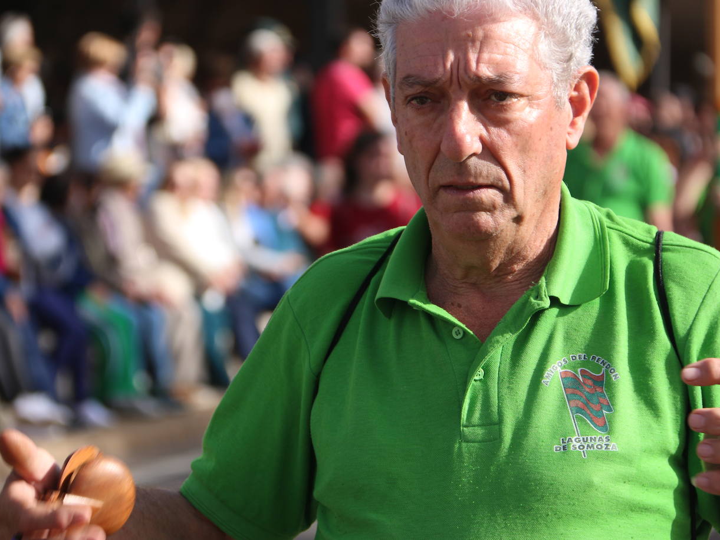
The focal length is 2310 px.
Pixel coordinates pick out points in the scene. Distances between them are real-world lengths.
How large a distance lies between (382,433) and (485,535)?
377 mm

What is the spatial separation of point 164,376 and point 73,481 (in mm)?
11733

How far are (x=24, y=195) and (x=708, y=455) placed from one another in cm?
1121

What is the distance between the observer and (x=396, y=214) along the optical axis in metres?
14.2

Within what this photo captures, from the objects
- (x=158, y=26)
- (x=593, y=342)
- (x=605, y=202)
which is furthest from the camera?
(x=158, y=26)

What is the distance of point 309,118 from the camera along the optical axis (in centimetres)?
1930

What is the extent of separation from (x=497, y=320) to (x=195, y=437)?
1105cm

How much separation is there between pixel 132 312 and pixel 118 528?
11.2 m

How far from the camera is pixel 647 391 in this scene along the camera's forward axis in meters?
4.30

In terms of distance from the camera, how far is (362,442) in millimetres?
4539

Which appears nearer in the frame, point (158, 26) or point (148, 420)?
point (148, 420)

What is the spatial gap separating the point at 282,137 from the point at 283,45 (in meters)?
0.78

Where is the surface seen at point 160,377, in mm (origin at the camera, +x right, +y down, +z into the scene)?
(-1385, 746, 15975)

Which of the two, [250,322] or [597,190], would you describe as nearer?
[597,190]

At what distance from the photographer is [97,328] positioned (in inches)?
587

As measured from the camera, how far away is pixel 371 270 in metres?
5.06

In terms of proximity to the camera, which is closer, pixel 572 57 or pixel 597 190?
pixel 572 57

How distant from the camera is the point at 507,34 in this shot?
14.7ft

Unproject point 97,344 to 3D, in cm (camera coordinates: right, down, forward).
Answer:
(-170, 48, 1495)

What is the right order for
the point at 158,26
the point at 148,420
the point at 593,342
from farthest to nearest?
the point at 158,26 → the point at 148,420 → the point at 593,342

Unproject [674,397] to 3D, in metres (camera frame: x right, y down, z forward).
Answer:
(0.58, 0.24, 4.28)

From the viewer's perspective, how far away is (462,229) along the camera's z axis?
4.65 metres

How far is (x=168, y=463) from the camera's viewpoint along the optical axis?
14124 millimetres
